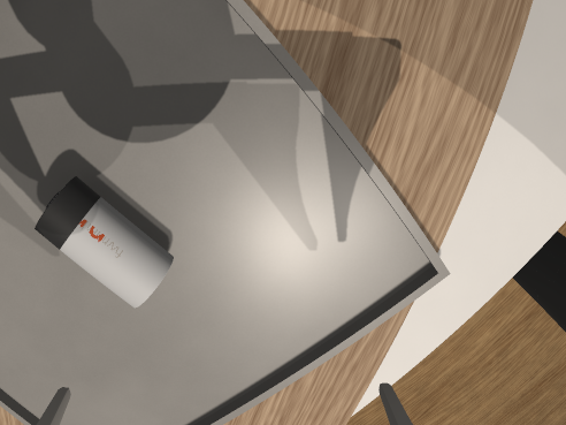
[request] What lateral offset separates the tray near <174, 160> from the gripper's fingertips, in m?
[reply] Left: 0.018 metres
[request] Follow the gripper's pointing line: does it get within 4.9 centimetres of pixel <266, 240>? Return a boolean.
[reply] True
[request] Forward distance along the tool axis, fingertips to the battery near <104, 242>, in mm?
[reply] 35 millimetres
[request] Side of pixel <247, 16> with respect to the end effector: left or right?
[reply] Right
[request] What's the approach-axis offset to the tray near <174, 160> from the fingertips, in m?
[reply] 0.058 metres
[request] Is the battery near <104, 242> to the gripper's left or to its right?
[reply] Left
